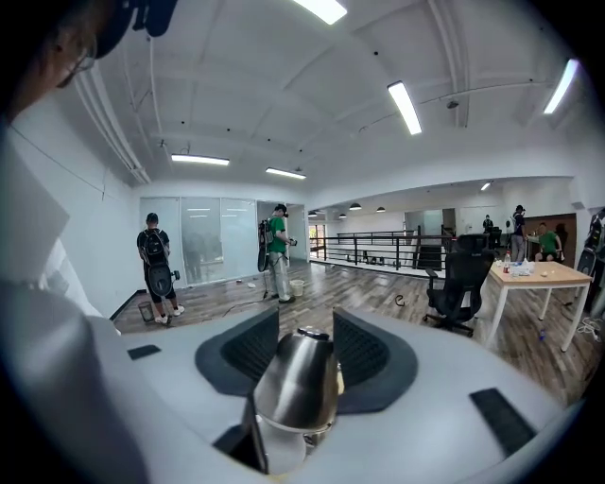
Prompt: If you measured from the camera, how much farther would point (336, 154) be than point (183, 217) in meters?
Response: 0.87 metres

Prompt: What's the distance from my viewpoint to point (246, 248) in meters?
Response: 4.31 metres

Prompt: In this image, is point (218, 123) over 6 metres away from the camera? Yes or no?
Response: no

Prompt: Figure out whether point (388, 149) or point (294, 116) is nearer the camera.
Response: point (294, 116)

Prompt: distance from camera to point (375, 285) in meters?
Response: 2.83 metres

